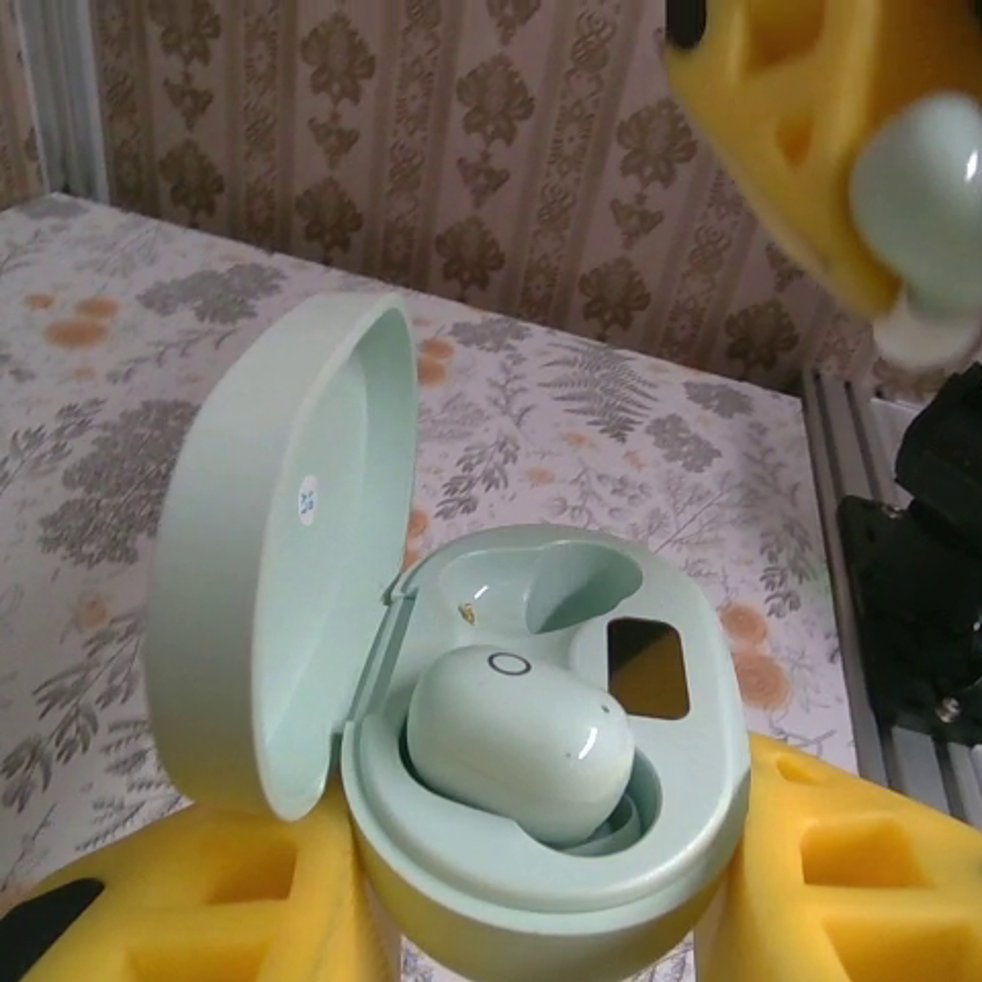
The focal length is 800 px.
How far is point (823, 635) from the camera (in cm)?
45.7
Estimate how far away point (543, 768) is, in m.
0.067
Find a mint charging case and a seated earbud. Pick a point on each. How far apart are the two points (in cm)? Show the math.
Mint charging case: pixel (512, 886), depth: about 6.2 cm
Seated earbud: pixel (512, 737), depth: about 6.8 cm
Difference across the image: about 1.0 cm
Depth difference = 6.8 - 6.2 = 0.6 cm
Total distance = sqrt(difference across the image^2 + depth difference^2) = sqrt(1.0^2 + 0.6^2) = 1.2 cm
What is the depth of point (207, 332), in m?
0.586
